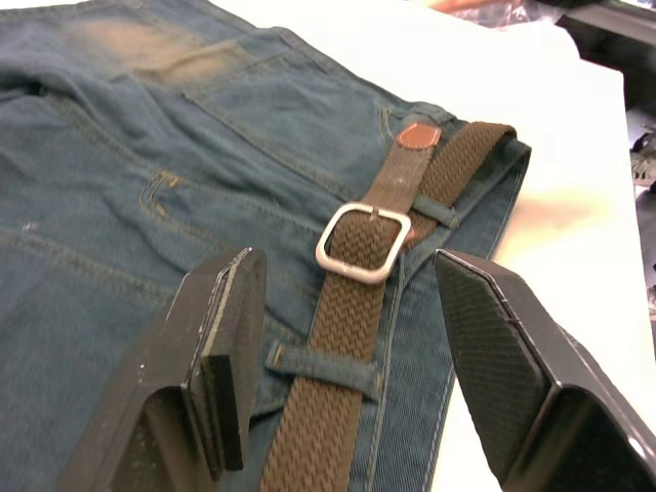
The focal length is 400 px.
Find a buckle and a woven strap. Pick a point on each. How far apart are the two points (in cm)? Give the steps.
Buckle: pixel (365, 276), depth ≈ 20.2 cm
Woven strap: pixel (311, 453), depth ≈ 15.3 cm
Offset across the image ≈ 6.9 cm
Depth offset = 20.2 - 15.3 = 4.9 cm
Straight-line distance = √(offset across the image² + depth offset²) = √(6.9² + 4.9²) = 8.5 cm
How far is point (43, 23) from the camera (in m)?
0.398
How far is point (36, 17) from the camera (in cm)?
40.2
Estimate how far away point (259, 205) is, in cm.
25.9
